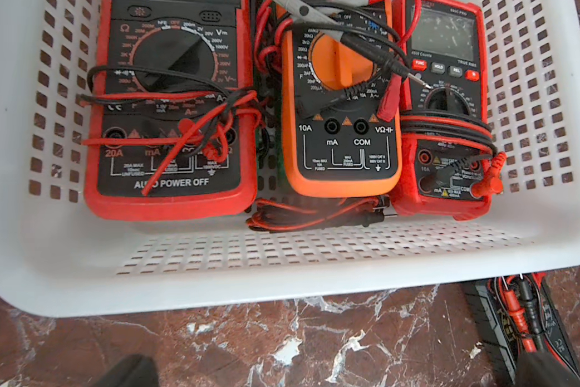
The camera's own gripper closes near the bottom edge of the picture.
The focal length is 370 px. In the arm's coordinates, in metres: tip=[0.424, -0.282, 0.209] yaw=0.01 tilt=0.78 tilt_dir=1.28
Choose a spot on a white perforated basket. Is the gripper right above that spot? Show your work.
White perforated basket: at (266, 284)
Where the gripper would land: (259, 305)
Gap right in the picture ≈ -0.008 m
Gap up in the picture ≈ 0.017 m
Picture right, in the arm's axes = (cos(yaw), sin(yaw)) = (cos(0.01), sin(0.01)) = (1.000, 0.010)
Picture up, in the arm's axes = (-sin(yaw), cos(yaw)) = (-0.010, 1.000)
Move = gap right × picture right + gap up × picture up = -0.008 × (1.000, 0.010) + 0.017 × (-0.010, 1.000) = (-0.008, 0.017) m
Target = tip + move = (0.424, -0.282) + (-0.008, 0.017) = (0.416, -0.265) m
Distance to move = √((-0.008)² + 0.017²) = 0.019 m
Lined up (within 0.02 m)? 0.019 < 0.02, so yes
